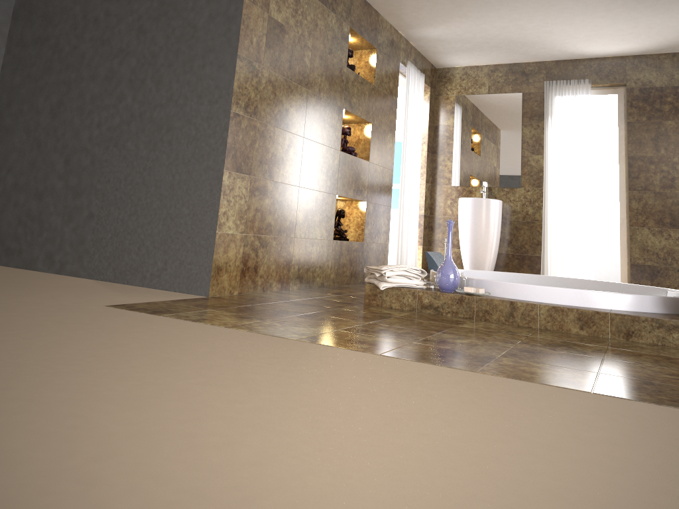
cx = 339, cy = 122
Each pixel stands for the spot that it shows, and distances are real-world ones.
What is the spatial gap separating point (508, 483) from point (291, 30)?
3.37 meters

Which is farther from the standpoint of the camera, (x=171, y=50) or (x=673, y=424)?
(x=171, y=50)

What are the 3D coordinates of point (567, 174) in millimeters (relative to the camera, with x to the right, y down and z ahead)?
(2411, 549, 6066)

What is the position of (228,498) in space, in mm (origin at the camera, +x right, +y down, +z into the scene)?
(-161, 546, 833)

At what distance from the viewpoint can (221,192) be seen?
331 centimetres

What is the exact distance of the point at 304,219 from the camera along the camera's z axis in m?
4.13

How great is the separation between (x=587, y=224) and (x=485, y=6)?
2.51 m

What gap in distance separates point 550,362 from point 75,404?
5.25 feet

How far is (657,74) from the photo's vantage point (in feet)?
19.3

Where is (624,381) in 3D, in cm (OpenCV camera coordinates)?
(92, 83, 184)

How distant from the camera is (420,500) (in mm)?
877

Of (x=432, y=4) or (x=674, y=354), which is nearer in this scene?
(x=674, y=354)

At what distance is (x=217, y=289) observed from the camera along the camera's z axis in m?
3.26

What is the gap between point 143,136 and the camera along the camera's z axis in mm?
3686

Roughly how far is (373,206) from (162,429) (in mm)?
4196

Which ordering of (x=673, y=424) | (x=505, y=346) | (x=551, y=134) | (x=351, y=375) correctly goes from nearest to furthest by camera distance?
(x=673, y=424) → (x=351, y=375) → (x=505, y=346) → (x=551, y=134)

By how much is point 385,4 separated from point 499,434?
4.38m

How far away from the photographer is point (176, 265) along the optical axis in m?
3.35

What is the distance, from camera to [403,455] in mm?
1054

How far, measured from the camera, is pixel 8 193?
13.7 feet

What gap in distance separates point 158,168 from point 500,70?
172 inches

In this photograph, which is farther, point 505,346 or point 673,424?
point 505,346

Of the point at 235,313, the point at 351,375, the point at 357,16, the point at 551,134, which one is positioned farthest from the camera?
the point at 551,134
